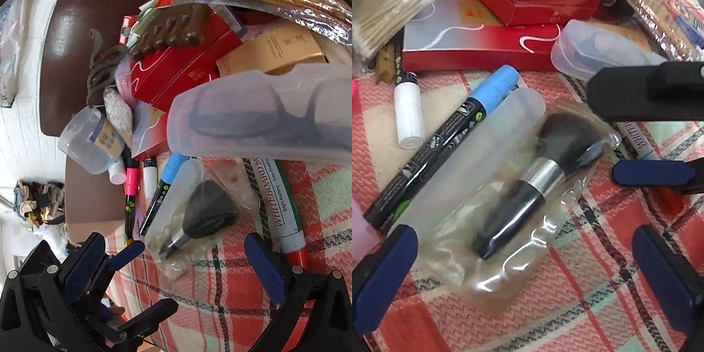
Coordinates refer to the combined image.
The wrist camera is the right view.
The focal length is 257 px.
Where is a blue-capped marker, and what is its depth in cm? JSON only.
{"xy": [450, 135], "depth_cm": 14.2}
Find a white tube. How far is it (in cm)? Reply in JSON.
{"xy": [408, 110], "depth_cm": 14.1}
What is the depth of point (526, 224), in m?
0.13
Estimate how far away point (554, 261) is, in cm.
13.7
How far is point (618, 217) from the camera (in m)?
0.16
